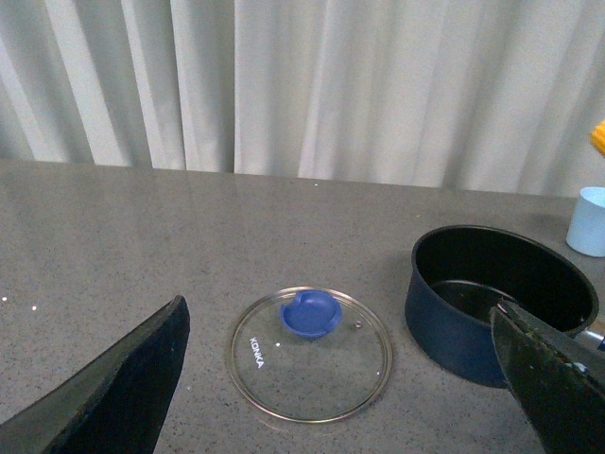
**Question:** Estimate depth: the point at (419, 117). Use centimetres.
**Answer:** ~66.2 centimetres.

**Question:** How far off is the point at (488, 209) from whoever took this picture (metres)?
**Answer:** ~0.664 metres.

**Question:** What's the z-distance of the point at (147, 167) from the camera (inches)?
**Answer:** ~31.4 inches.

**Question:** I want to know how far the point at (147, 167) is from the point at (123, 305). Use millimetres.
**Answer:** ~434 millimetres.

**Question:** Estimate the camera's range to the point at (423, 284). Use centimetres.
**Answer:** ~36.4 centimetres.

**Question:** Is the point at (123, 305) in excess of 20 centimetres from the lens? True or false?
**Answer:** True.

